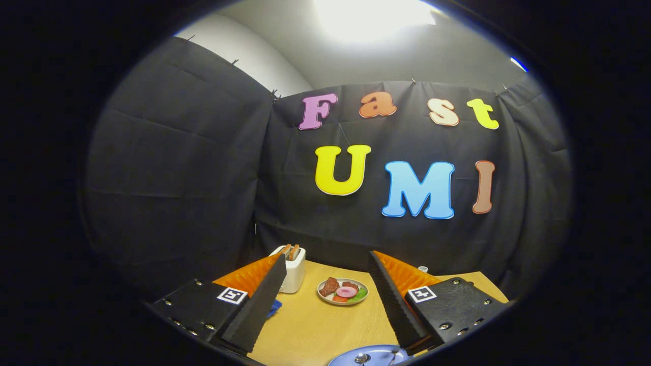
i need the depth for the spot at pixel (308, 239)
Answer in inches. ~37.0 inches
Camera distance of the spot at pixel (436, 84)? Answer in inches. ~27.1 inches
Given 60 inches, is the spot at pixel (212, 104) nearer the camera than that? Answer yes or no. Yes
